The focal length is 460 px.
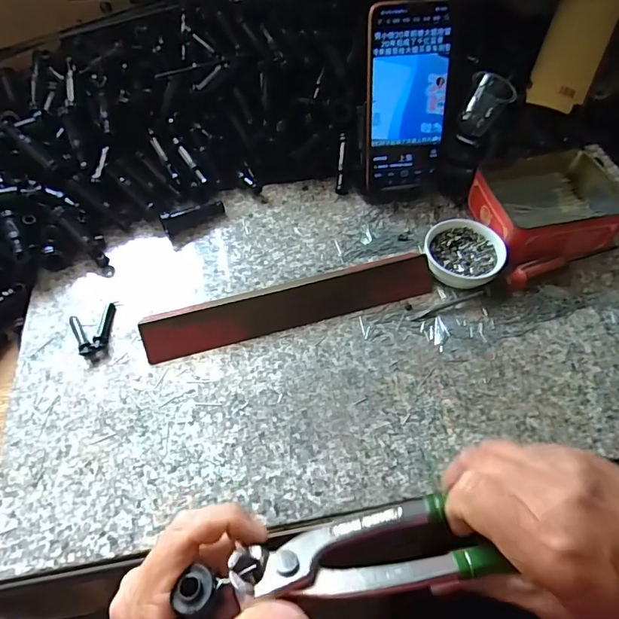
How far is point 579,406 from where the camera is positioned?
1.209ft

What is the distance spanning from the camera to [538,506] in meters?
0.198

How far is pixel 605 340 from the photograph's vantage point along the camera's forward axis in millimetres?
403

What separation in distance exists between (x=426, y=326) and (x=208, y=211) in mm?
255

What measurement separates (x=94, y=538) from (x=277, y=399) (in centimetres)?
15.8

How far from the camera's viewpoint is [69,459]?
347 mm

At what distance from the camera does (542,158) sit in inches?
20.37

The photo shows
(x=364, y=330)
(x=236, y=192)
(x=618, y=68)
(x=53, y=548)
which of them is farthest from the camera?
(x=618, y=68)

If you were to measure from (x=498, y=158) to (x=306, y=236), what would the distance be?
0.734 ft

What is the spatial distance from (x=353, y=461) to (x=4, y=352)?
1.104 ft

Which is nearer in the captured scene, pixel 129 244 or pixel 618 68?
pixel 129 244

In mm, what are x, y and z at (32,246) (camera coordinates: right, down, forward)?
(-260, -59, 433)

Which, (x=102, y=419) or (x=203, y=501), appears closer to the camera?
(x=203, y=501)

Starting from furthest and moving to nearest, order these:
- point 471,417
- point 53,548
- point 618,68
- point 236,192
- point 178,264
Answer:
point 618,68 → point 236,192 → point 178,264 → point 471,417 → point 53,548

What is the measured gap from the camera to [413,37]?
414 millimetres

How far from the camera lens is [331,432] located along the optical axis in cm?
35.7

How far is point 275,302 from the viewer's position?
1.352ft

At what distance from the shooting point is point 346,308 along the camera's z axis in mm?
422

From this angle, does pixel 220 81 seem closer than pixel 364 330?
No

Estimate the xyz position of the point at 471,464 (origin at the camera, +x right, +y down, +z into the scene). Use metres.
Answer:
(0.079, 0.076, 0.226)

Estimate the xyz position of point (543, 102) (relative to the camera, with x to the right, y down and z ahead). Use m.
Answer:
(0.285, -0.252, 0.563)

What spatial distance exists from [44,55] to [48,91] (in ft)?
0.258

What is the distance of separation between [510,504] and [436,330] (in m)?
0.219
